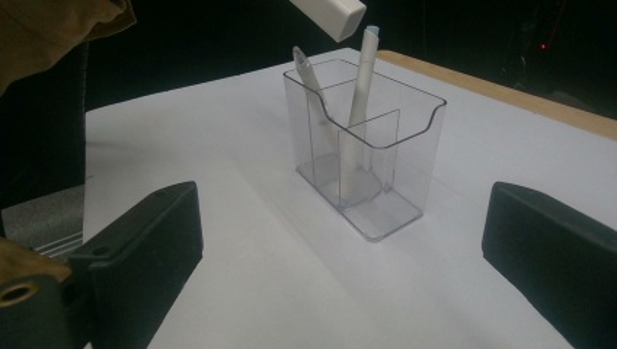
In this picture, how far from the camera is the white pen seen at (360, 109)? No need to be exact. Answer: 265 millimetres
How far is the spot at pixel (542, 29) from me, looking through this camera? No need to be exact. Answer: 1585 millimetres
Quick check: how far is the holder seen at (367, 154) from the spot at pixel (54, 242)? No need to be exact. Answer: 1513 millimetres
